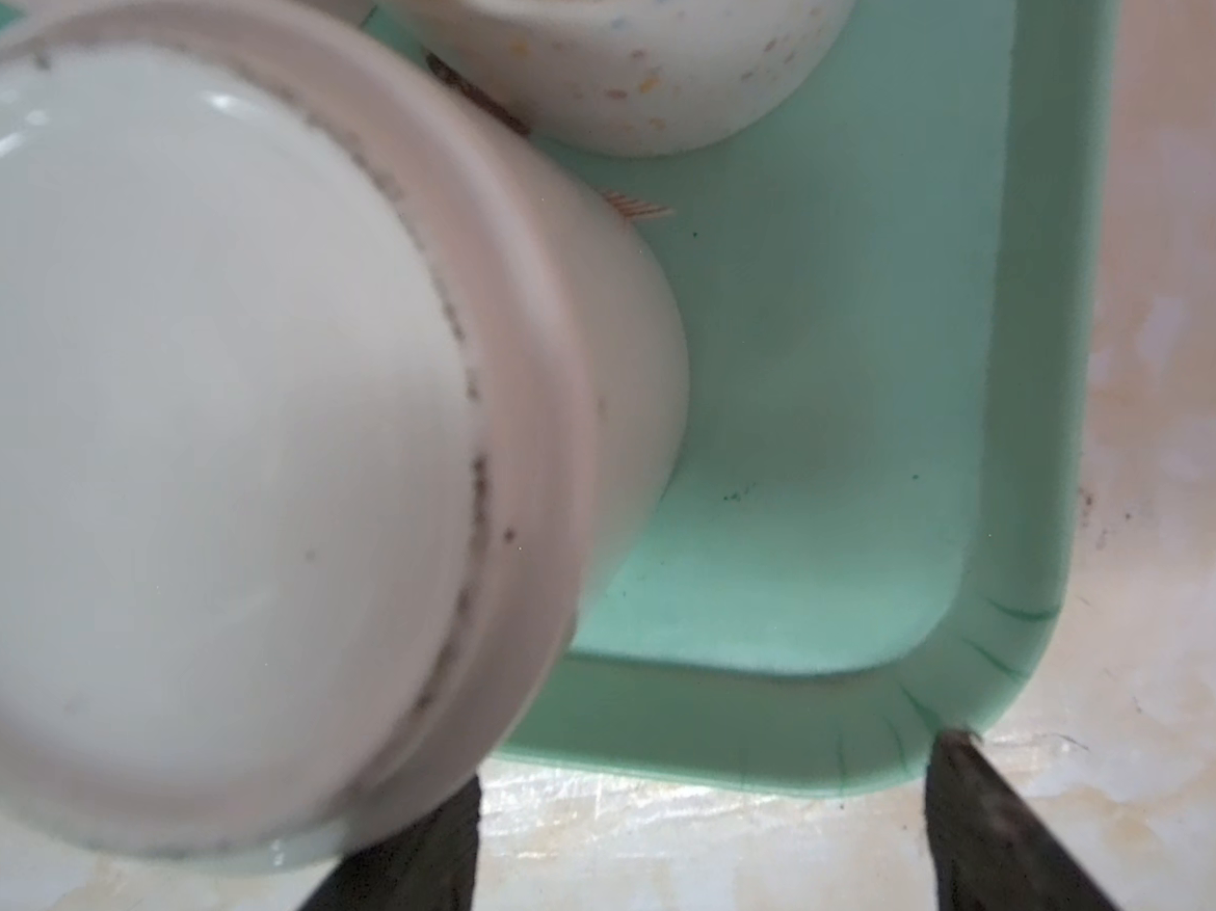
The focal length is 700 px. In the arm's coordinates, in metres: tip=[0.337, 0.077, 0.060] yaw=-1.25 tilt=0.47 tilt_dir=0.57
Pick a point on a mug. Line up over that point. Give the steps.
Mug: pixel (139, 430)
Going straight down, the gripper lands at: (734, 645)
Gap right in the image ≈ -0.047 m
Gap up in the image ≈ 0.047 m
Image right, in the arm's axes = (cos(yaw), sin(yaw)) = (cos(-1.25), sin(-1.25)) = (0.315, -0.949)
Image up, in the arm's axes = (-sin(yaw), cos(yaw)) = (0.949, 0.315)
Move = gap right · image right + gap up · image up = -0.047 · (0.315, -0.949) + 0.047 · (0.949, 0.315) = (0.030, 0.059) m
Target = tip + move = (0.337, 0.077) + (0.030, 0.059) = (0.367, 0.136) m
Distance to move = √(0.030² + 0.059²) = 0.066 m
Lined up already (within 0.02 m)? 0.066 ≥ 0.02, so no
